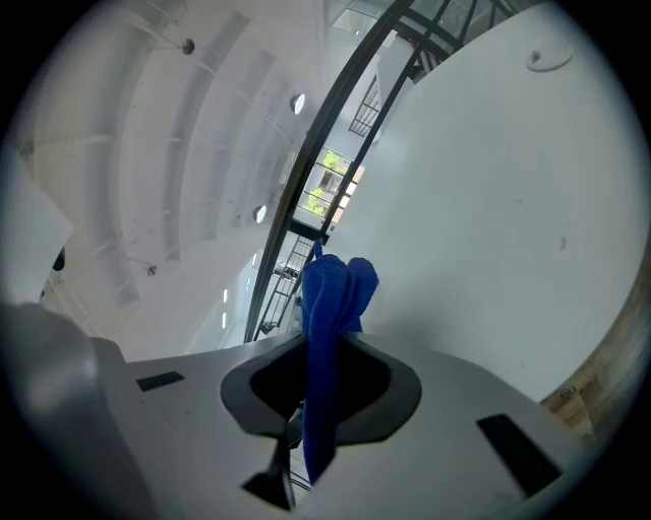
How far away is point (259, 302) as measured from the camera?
1006mm

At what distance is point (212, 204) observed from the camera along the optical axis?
3.741m

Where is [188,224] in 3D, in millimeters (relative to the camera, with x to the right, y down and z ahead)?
(-3581, -862, 3195)

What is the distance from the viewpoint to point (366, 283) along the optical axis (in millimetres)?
106

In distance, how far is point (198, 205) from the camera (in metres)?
3.290

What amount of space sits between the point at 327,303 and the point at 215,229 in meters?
5.528

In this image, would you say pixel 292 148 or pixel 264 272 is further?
pixel 292 148

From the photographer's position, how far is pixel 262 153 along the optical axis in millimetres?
4691

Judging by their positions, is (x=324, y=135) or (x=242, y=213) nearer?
(x=324, y=135)

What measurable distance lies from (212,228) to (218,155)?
7.034 feet

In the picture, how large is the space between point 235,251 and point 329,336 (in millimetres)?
5904

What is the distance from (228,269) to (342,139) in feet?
23.454

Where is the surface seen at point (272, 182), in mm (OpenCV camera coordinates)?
(-2303, -3270, 6055)

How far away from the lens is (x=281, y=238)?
0.789 m

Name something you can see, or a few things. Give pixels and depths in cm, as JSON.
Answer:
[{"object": "cloth", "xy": [331, 306], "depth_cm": 9.7}]

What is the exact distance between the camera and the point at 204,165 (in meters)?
2.869

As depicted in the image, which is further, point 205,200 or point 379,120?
point 205,200

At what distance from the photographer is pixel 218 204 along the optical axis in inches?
156.16
